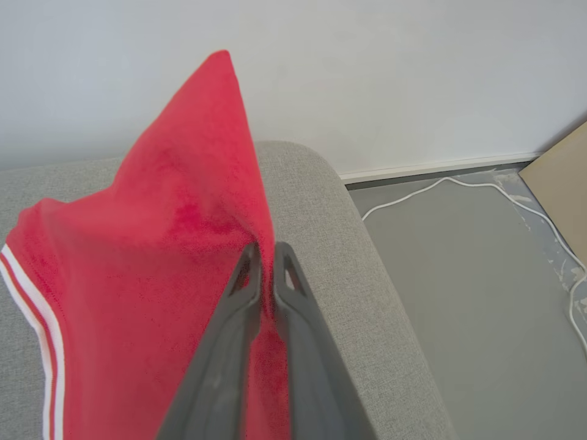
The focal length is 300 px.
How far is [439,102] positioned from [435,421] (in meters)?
0.494

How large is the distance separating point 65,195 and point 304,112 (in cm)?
34.2

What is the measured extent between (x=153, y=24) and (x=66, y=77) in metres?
0.122

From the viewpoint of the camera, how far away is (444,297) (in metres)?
0.653

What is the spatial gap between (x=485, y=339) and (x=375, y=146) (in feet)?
1.473

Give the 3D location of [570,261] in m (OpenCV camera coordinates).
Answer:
(0.684, 0.102, 0.757)

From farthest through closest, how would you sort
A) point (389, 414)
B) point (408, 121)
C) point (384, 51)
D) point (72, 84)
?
point (408, 121)
point (384, 51)
point (72, 84)
point (389, 414)

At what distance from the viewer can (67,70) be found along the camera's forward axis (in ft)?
1.043

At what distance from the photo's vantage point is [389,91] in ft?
1.592

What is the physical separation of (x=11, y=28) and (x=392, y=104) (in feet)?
1.669

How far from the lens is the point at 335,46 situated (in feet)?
1.272

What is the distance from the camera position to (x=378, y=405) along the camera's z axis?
0.266m

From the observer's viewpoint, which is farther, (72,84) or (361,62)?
(361,62)

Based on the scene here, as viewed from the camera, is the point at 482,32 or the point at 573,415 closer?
the point at 482,32

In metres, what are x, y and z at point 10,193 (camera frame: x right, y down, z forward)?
(-0.286, -0.027, 0.282)

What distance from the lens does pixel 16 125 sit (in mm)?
355

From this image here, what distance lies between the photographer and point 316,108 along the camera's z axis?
0.473 m

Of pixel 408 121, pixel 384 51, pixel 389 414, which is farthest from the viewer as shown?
pixel 408 121

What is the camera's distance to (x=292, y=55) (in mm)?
383

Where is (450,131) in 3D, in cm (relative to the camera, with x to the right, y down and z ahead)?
(32.2, -18.3, 63.1)

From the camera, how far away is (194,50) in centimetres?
34.2

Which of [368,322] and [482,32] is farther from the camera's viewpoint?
[482,32]

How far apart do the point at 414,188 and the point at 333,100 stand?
0.411 m
